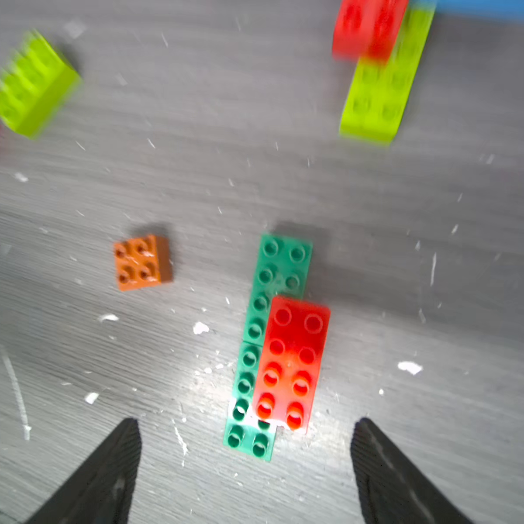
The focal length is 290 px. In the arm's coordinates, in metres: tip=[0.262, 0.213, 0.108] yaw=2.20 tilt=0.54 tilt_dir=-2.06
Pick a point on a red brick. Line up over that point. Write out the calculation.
Red brick: at (294, 358)
Spot straight below the gripper: (282, 367)
Offset right in the image ≈ 0.006 m
Offset up in the image ≈ 0.004 m
Image right, in the arm's axes = (cos(yaw), sin(yaw)) = (cos(2.20), sin(2.20)) = (-0.589, 0.808)
Image up, in the arm's axes = (-sin(yaw), cos(yaw)) = (-0.808, -0.589)
Move = offset right × image right + offset up × image up = 0.006 × (-0.589, 0.808) + 0.004 × (-0.808, -0.589) = (-0.007, 0.002) m
Target = tip + move = (0.262, 0.213) + (-0.007, 0.002) = (0.255, 0.215) m
Length of the move = √((-0.007)² + 0.002²) = 0.007 m
Lined up already (within 0.02 m)? 0.007 < 0.02, so yes
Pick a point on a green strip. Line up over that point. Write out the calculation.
Green strip: at (278, 267)
Spot straight below the gripper: (282, 367)
Offset right in the image ≈ -0.007 m
Offset up in the image ≈ 0.051 m
Image right, in the arm's axes = (cos(yaw), sin(yaw)) = (cos(2.20), sin(2.20)) = (-0.589, 0.808)
Image up, in the arm's axes = (-sin(yaw), cos(yaw)) = (-0.808, -0.589)
Move = offset right × image right + offset up × image up = -0.007 × (-0.589, 0.808) + 0.051 × (-0.808, -0.589) = (-0.037, -0.036) m
Target = tip + move = (0.262, 0.213) + (-0.037, -0.036) = (0.225, 0.177) m
Length of the move = √((-0.037)² + (-0.036)²) = 0.052 m
Lined up already (within 0.02 m)? 0.052 ≥ 0.02, so no
